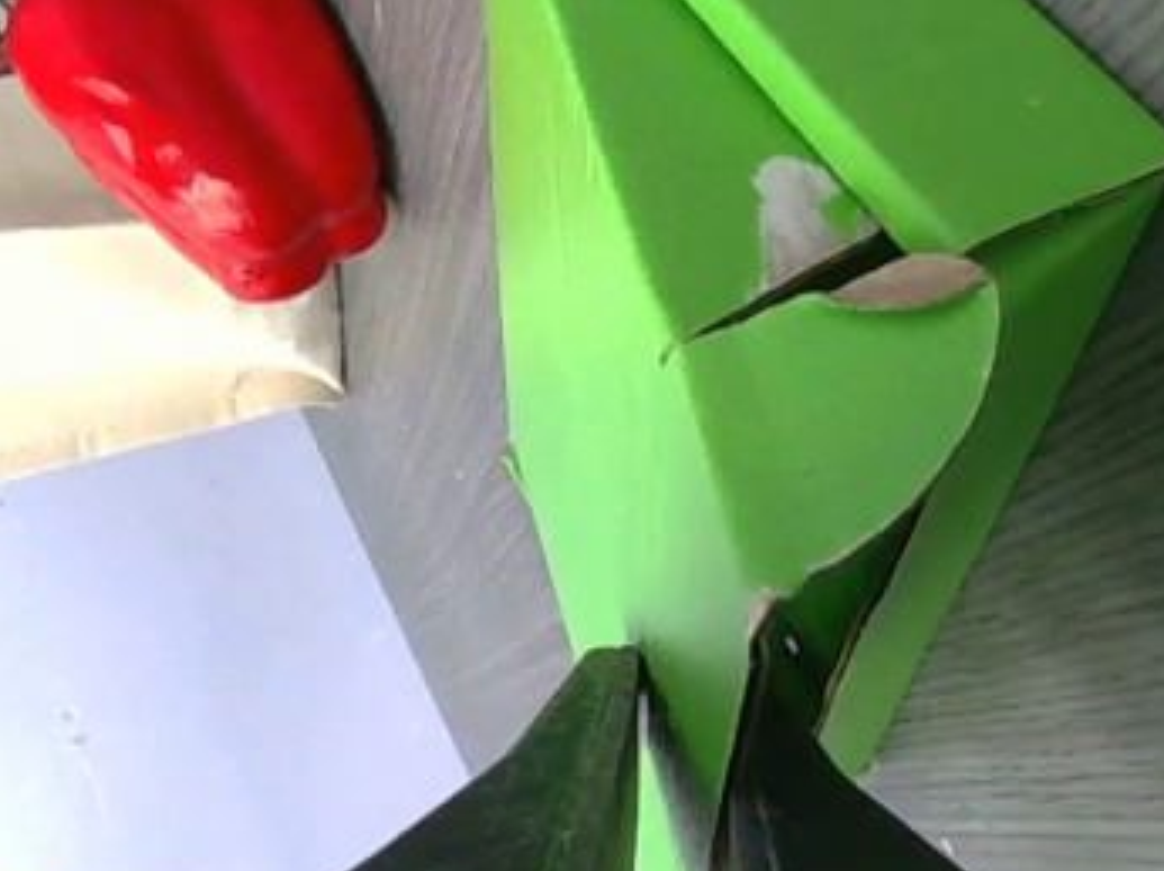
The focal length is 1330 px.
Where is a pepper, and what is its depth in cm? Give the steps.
Position in the image: (173, 42)
Edge pixels: (99, 175), (329, 22)
Size in pixels = sqrt((329 - 99)^2 + (175 - 22)^2) = 276 px
Real size: about 6.5 cm
Depth = focal length * real size / size in pixels = 1330 * 6.5 / 276 = 31.3 cm
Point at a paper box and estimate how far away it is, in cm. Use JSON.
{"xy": [781, 102], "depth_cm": 10.4}
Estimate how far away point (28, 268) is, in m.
0.378
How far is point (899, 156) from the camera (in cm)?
9.7
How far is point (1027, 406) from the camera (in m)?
0.124
